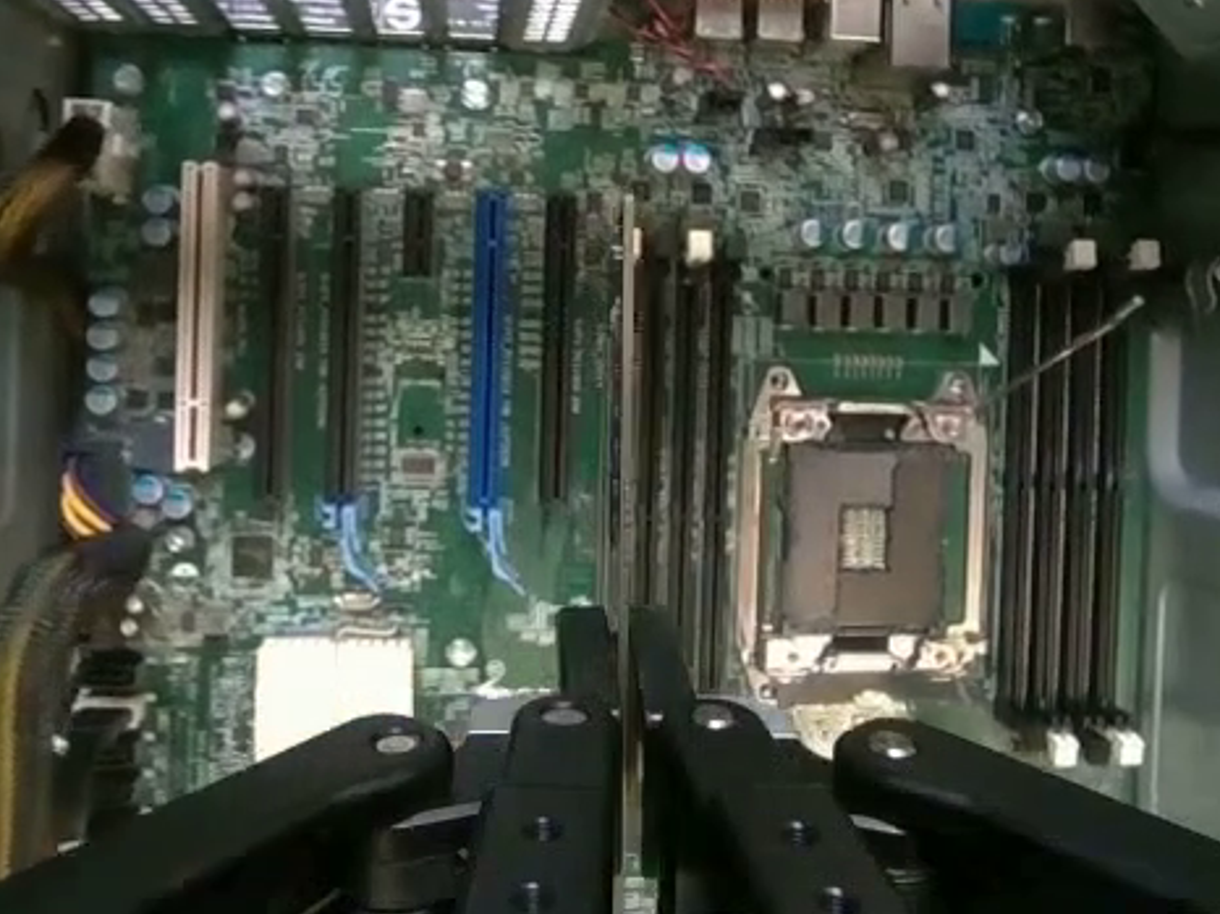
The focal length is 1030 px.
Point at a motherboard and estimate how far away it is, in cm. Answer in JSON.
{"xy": [472, 344], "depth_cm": 29.7}
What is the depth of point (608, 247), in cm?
30.8
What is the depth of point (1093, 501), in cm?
31.8
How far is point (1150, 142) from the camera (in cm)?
31.9
